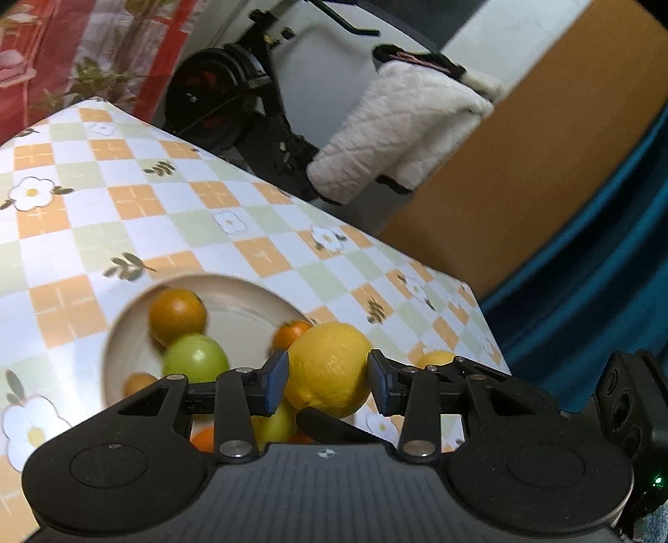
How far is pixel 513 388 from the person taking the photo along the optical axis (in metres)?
0.08

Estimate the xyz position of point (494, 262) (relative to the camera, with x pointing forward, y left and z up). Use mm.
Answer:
(699, -416, 52)

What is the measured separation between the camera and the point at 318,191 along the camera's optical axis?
0.87 metres

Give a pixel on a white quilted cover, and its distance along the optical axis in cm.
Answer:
(401, 130), 72.6 cm

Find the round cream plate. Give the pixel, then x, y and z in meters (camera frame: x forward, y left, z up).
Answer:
(246, 293), at (0.269, 0.071, -0.008)

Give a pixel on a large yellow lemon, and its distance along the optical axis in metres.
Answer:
[328, 370], 0.152 metres

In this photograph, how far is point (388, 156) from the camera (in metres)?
0.78

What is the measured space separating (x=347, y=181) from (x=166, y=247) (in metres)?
0.65

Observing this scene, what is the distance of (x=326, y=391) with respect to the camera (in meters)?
0.15

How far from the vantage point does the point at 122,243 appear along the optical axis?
0.24 m

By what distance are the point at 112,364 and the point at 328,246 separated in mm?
335

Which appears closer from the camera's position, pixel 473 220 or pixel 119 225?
pixel 119 225

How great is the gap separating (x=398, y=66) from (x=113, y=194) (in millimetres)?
860

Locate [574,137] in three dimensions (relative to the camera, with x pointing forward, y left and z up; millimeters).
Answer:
(482, -562, 332)

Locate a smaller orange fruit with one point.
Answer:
(292, 332)

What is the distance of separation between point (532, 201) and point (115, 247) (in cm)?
77.6

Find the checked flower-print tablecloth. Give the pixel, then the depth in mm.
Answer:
(138, 209), 276 mm

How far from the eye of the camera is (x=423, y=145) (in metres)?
0.78

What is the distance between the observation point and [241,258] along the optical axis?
32.5cm

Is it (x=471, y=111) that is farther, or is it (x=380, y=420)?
(x=471, y=111)

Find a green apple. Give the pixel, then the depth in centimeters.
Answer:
(195, 359), 16.6 centimeters

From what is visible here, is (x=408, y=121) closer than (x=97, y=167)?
No

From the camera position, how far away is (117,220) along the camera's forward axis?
250mm
